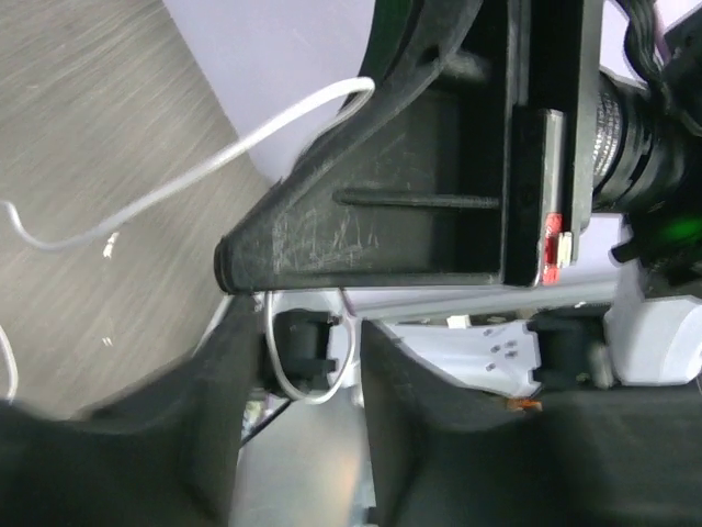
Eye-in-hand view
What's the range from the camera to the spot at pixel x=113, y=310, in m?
It's 0.418 metres away.
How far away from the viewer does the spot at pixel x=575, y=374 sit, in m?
It's roughly 0.432 metres from the lens.
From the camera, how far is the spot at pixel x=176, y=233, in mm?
It's roughly 510 millimetres from the lens.
